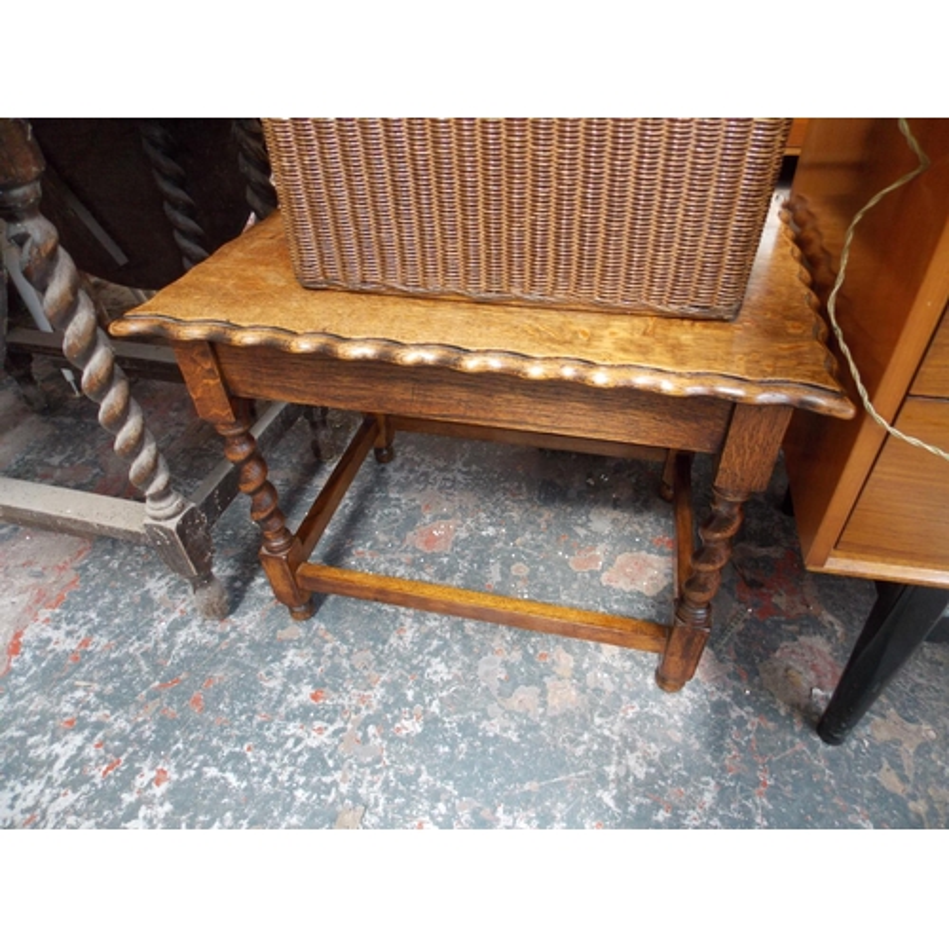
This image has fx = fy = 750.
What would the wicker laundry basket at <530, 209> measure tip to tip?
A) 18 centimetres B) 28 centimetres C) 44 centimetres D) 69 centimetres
C
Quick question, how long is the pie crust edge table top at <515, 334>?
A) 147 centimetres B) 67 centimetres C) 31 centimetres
B
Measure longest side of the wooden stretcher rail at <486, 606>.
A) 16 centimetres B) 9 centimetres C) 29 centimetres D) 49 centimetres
D
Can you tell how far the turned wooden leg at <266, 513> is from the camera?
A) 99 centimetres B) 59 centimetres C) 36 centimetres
A
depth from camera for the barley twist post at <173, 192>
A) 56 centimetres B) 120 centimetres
B
